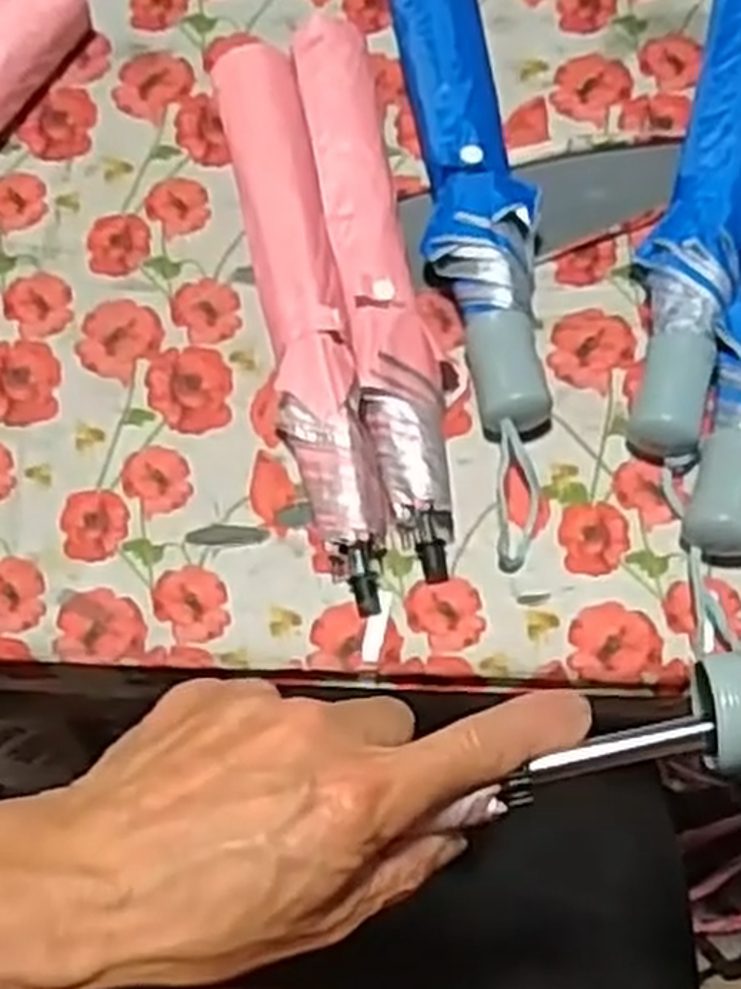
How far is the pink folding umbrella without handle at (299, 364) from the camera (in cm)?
62.1
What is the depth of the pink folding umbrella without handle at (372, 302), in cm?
61.8
